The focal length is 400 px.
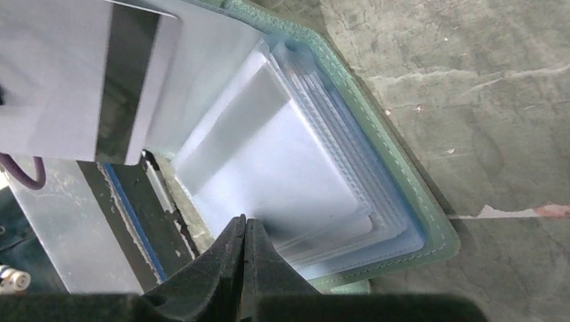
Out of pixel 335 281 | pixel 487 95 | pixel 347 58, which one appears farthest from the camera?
pixel 335 281

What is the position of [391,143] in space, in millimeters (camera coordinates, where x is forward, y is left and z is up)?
(113, -30, 5)

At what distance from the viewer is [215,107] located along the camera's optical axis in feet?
0.456

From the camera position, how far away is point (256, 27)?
0.381 feet

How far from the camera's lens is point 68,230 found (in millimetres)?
447

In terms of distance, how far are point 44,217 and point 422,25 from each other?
0.565 meters

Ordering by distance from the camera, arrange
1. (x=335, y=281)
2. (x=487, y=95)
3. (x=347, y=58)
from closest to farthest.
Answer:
(x=487, y=95) < (x=347, y=58) < (x=335, y=281)

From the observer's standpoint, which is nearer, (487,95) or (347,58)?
(487,95)

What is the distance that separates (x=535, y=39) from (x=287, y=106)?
6.1 cm

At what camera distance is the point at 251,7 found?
0.116 m

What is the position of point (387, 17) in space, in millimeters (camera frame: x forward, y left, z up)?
(104, -26, 36)

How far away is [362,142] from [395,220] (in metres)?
0.024

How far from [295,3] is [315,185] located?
0.055 metres

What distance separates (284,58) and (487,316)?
9.6cm

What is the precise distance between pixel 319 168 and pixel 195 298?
0.189ft

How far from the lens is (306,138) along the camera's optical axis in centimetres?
11.7

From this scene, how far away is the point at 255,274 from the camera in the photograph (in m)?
0.087

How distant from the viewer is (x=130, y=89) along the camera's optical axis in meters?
0.129

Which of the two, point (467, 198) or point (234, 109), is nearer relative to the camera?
point (467, 198)

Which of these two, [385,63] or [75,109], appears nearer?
[385,63]

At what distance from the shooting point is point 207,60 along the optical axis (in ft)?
0.407

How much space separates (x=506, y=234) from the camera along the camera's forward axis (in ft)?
0.345

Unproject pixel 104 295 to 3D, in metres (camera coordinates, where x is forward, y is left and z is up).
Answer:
(0.032, 0.015, -0.011)
